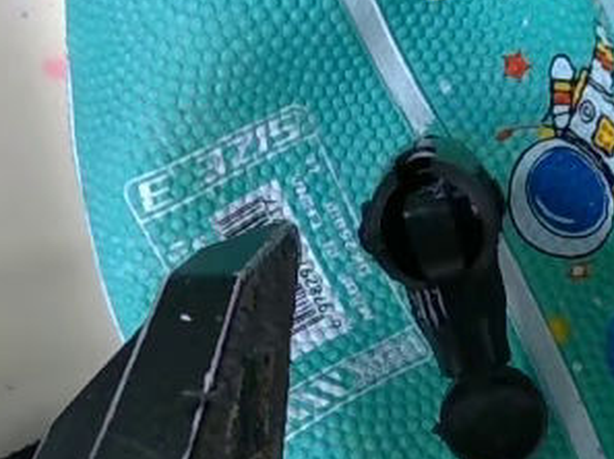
Question: Estimate the distance from the camera to pixel (478, 36). Measure in cm.
Answer: Roughly 13.4 cm.

Question: Give the depth of pixel (164, 358) relative to the camera. Measure in cm.
Answer: It's roughly 7.0 cm from the lens.

Question: When you look at this picture and think about how far things are from the camera, which would you say is nearer, pixel (160, 457) or pixel (412, 178)?
Answer: Pixel (160, 457) is nearer the lens.

Question: Pixel (106, 276) or pixel (360, 383), farther from camera?
Answer: It would be pixel (106, 276).

Question: Work out how far pixel (586, 98) is from the camera's viewpoint. Measure in cm.
Answer: The camera is 12.1 cm from pixel (586, 98).

Question: How far is pixel (106, 276) from pixel (412, 178), in cm?
Answer: About 8.0 cm, straight-line.

